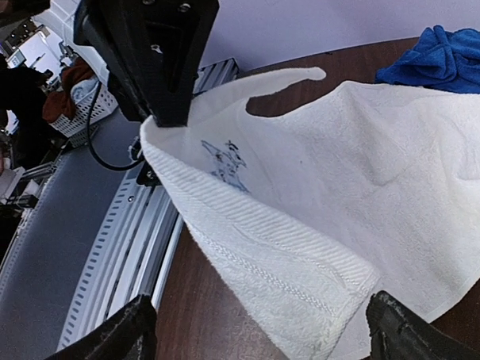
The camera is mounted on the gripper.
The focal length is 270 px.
sideways and up-down end effector shift to the blue towel seen at column 461, row 62: Right by 9.5 inches; up by 4.2 inches
the blue towel seen at column 461, row 62 along-axis offset from the jaw tips: 8.3 inches
